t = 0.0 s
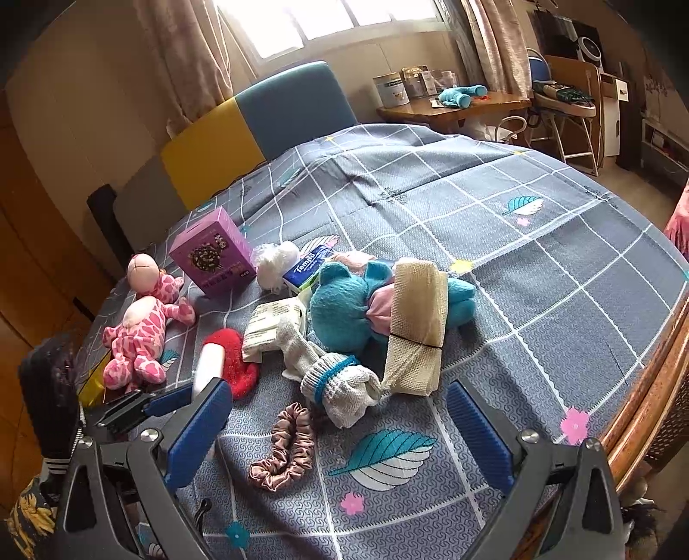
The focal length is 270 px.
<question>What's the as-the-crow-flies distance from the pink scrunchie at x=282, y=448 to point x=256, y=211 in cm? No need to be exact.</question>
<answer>57 cm</answer>
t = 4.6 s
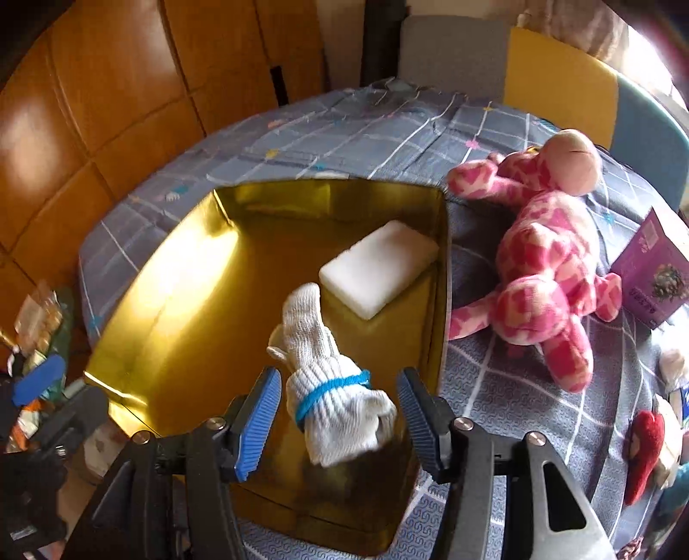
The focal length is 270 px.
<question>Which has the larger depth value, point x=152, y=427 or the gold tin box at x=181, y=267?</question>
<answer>the gold tin box at x=181, y=267</answer>
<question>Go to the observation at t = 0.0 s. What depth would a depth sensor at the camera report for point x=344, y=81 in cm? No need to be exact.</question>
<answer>91 cm</answer>
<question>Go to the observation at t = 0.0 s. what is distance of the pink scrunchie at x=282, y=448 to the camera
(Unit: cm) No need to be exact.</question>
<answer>19 cm</answer>
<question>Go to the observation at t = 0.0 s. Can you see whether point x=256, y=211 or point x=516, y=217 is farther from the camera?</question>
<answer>point x=256, y=211</answer>
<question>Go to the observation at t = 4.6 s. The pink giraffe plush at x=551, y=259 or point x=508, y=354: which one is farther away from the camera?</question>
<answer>point x=508, y=354</answer>
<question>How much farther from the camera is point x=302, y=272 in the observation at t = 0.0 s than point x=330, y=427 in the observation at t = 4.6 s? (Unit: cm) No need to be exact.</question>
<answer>21 cm</answer>
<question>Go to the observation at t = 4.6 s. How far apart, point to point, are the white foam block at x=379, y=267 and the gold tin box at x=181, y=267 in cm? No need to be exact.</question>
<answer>22 cm</answer>
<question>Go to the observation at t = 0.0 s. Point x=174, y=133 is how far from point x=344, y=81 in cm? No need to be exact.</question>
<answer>81 cm</answer>
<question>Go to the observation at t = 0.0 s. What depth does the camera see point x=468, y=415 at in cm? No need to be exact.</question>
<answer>9 cm</answer>
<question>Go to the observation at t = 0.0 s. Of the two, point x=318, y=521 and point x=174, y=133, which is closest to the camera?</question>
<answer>point x=318, y=521</answer>
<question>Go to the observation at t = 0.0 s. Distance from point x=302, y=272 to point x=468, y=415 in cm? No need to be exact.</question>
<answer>27 cm</answer>
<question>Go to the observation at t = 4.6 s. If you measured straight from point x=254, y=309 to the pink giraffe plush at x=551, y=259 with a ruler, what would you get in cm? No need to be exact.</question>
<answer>23 cm</answer>
